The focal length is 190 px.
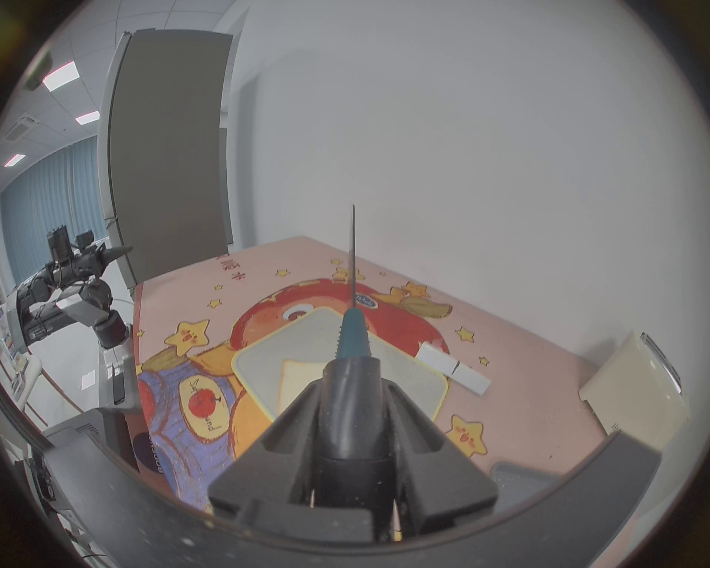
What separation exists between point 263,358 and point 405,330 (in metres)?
0.239

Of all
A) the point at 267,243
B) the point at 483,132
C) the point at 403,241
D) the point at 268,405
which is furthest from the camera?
the point at 267,243

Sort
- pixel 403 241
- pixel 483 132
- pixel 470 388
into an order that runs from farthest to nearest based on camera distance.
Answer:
pixel 403 241
pixel 483 132
pixel 470 388

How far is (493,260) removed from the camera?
0.366 metres

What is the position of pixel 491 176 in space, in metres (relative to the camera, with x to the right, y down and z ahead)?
(0.283, -0.221, 0.311)

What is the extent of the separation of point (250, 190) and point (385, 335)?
103.4cm

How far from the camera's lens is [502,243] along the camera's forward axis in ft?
1.130

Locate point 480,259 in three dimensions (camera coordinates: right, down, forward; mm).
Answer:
(286, -55, 385)

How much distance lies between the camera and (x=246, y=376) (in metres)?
0.217

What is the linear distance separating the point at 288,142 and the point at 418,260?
2.169 ft

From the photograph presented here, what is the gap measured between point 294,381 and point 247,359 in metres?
0.077

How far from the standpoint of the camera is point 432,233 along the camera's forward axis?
0.436 m

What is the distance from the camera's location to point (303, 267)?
1.646ft

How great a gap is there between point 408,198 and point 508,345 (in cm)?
40.2

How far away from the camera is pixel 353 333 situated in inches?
2.83

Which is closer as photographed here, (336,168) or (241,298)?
(241,298)

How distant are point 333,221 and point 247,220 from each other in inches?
28.48

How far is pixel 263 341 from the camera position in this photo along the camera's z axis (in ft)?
0.896

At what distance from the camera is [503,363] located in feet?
0.892

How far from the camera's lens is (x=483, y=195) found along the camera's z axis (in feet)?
1.102

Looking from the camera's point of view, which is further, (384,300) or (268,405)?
(384,300)

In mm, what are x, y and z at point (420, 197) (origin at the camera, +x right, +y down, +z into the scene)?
(159, -207, 424)

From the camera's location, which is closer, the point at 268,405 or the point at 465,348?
the point at 268,405
